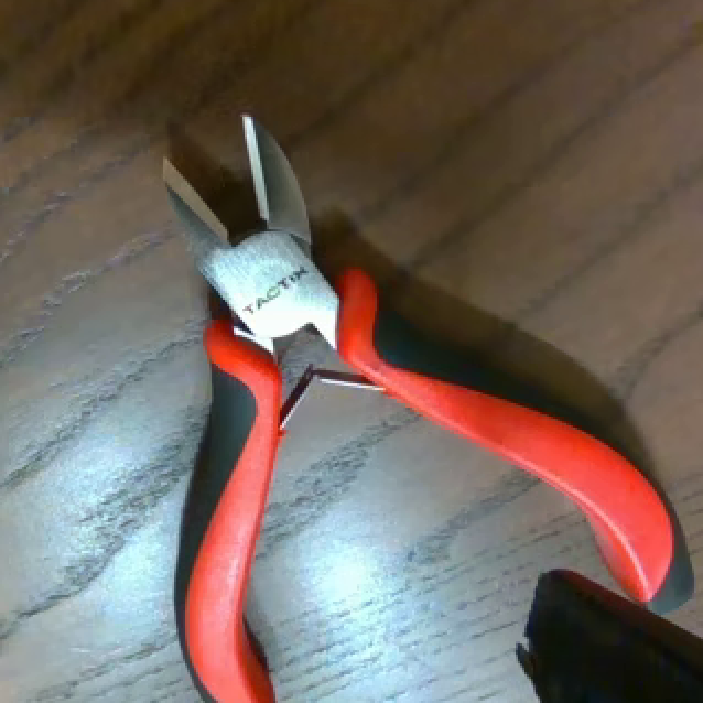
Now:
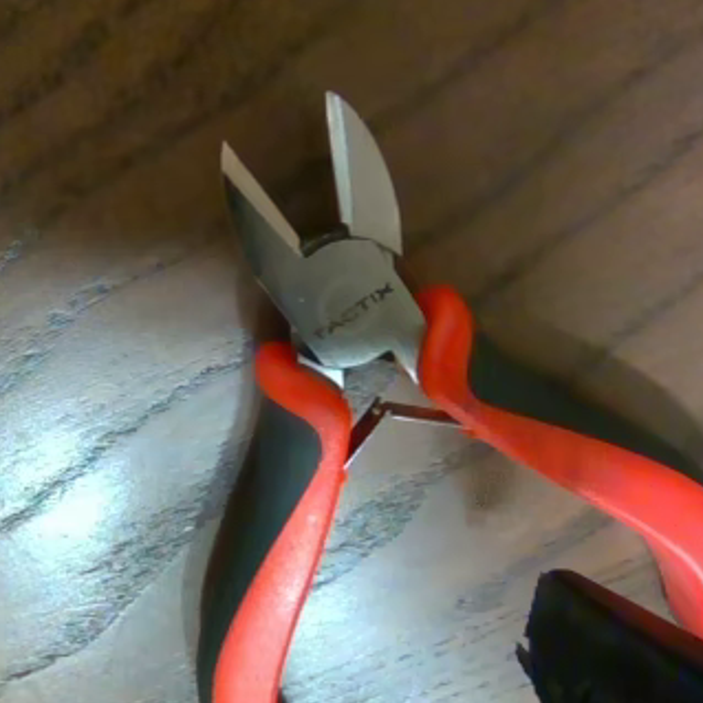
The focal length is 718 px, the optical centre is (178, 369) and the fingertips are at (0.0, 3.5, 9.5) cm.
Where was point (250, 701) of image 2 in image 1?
[219, 643]
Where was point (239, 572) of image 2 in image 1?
[198, 521]
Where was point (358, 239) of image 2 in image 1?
[274, 231]
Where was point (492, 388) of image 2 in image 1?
[399, 354]
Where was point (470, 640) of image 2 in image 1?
[423, 590]
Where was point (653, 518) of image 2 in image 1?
[571, 478]
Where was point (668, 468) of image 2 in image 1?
[582, 432]
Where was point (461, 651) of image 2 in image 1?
[416, 600]
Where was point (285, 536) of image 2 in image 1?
[232, 486]
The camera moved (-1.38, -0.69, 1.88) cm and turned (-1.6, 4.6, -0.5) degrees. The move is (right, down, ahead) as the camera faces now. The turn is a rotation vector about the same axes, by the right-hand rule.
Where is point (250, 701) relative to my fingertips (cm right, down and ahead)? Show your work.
Same point in image 1: (219, 643)
Lens distortion: small
With the camera's turn undone = (219, 643) rotated by (1.6, -4.6, 0.5) degrees = (159, 620)
Disparity in x = 159 - 250 = -91 px
Pixels from centre = 159 - 178 = -19 px
Depth = (focal length · move right - pixels from centre · move ahead) / disparity = (718 · (-1.38) - (-19) · 1.88) / (-91) = (-990.84 - (-35.72)) / (-91) = -955.12 / (-91) = 10.5 cm
Right of the camera = (x - centre x) · depth / focal length = (250 - 178) · 10.5 / 718 = 1.1 cm
Down from the camera = (y - centre y) · depth / focal length = (701 - 369) · 10.5 / 718 = 4.9 cm
From the fingertips = (right, down, depth) - fingertips = (1.1, 4.9, 10.5) - (0.0, 3.5, 9.5) = (1.1, 1.4, 1.0) cm
Is that point where the fingertips would close? maybe
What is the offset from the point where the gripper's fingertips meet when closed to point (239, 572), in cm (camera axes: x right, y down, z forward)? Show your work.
Same point in image 1: (198, 521)
Lens distortion: small
With the camera's turn undone = (198, 521) rotated by (1.6, -4.6, 0.5) degrees = (139, 500)
Disparity in x = 139 - 239 = -100 px
Pixels from centre = 139 - 178 = -39 px
Depth = (focal length · move right - pixels from centre · move ahead) / disparity = (718 · (-1.38) - (-39) · 1.88) / (-100) = (-990.84 - (-73.32)) / (-100) = -917.52 / (-100) = 9.2 cm
Right of the camera = (x - centre x) · depth / focal length = (239 - 178) · 9.2 / 718 = 0.8 cm
Down from the camera = (y - centre y) · depth / focal length = (572 - 369) · 9.2 / 718 = 2.6 cm
From the fingertips = (right, down, depth) - fingertips = (0.8, 2.6, 9.2) - (0.0, 3.5, 9.5) = (0.8, -0.9, -0.3) cm
Is that point where the fingertips would close? yes
